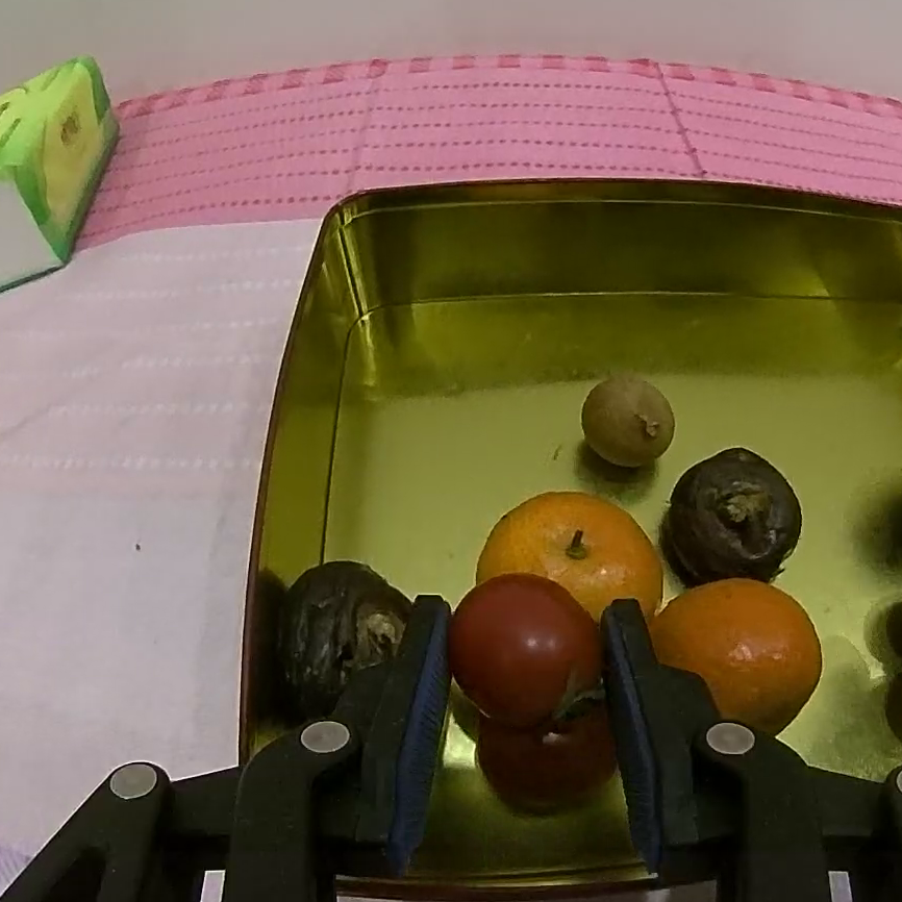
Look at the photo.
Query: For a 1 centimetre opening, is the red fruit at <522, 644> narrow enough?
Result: no
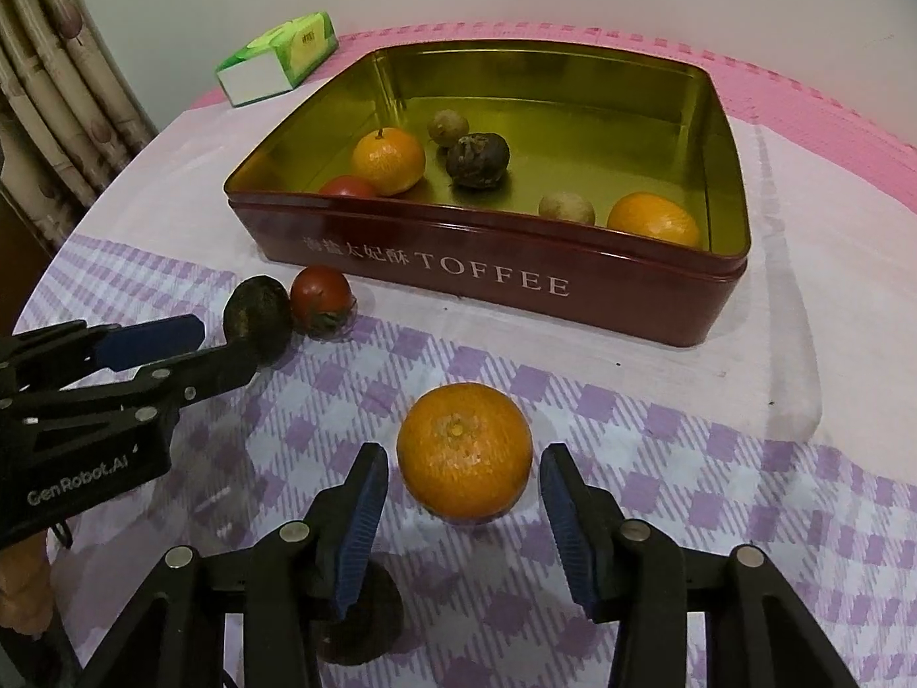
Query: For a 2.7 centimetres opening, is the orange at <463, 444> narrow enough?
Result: no
